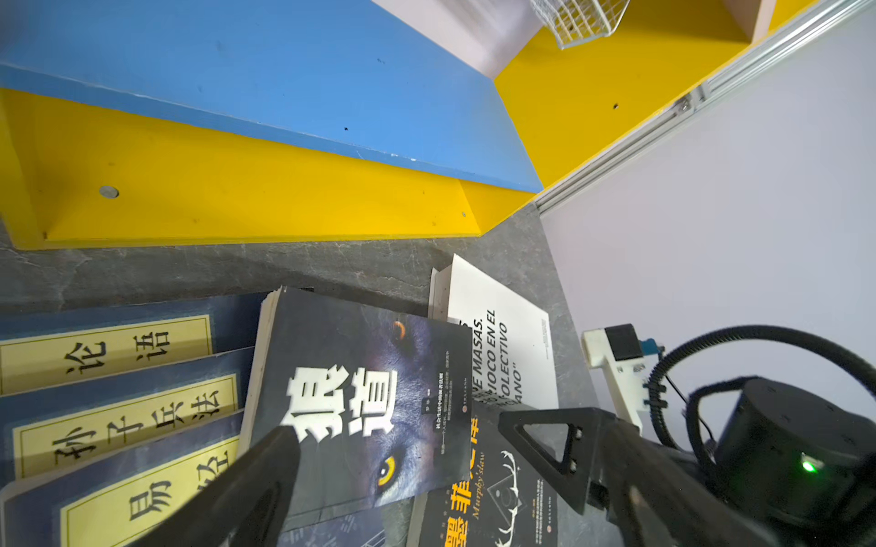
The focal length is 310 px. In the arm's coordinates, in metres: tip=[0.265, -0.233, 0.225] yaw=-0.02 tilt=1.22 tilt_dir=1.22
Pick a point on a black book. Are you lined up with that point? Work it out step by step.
Black book: pixel (363, 373)
Spot straight below the gripper: (336, 466)
Offset right in the picture ≈ 0.052 m
Offset up in the picture ≈ 0.071 m
Picture right, in the arm's axes = (cos(yaw), sin(yaw)) = (cos(-0.02), sin(-0.02)) = (1.000, -0.020)
Picture up, in the arm's axes = (-sin(yaw), cos(yaw)) = (0.020, 1.000)
Move = offset right * picture right + offset up * picture up = 0.052 * (1.000, -0.020) + 0.071 * (0.020, 1.000) = (0.053, 0.070) m
Goal = tip + move = (0.265, -0.233) + (0.053, 0.070) = (0.318, -0.163) m
Length of the move = sqrt(0.053^2 + 0.070^2) = 0.088 m
Lined up (within 0.02 m)? 0.088 >= 0.02, so no
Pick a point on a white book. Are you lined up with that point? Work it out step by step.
White book: pixel (512, 352)
Spot straight below the gripper: (336, 466)
Offset right in the picture ≈ 0.278 m
Offset up in the picture ≈ 0.151 m
Picture right, in the arm's axes = (cos(yaw), sin(yaw)) = (cos(-0.02), sin(-0.02)) = (1.000, -0.020)
Picture up, in the arm's axes = (-sin(yaw), cos(yaw)) = (0.020, 1.000)
Move = offset right * picture right + offset up * picture up = 0.278 * (1.000, -0.020) + 0.151 * (0.020, 1.000) = (0.281, 0.145) m
Goal = tip + move = (0.265, -0.233) + (0.281, 0.145) = (0.546, -0.088) m
Length of the move = sqrt(0.281^2 + 0.145^2) = 0.316 m
Lined up (within 0.02 m)? 0.316 >= 0.02, so no
